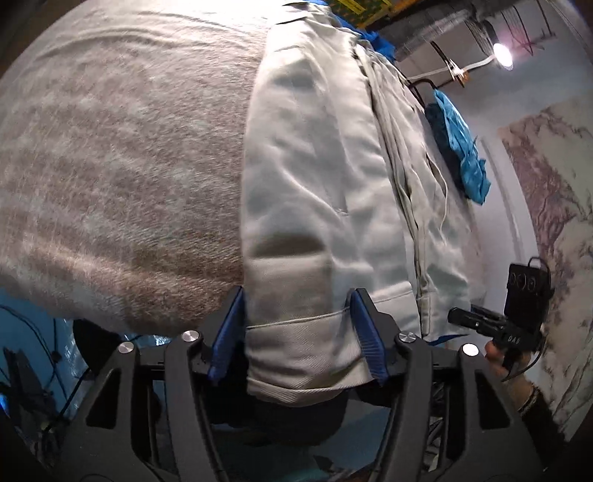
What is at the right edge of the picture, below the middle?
It is a hand holding a black device.

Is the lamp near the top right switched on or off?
Switched on.

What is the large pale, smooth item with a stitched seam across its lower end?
It is a pale piece of fabric that looks like a garment.

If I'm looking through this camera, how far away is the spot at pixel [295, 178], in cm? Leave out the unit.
13.2

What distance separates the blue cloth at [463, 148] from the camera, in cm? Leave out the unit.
44.2

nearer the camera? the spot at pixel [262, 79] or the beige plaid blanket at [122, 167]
beige plaid blanket at [122, 167]

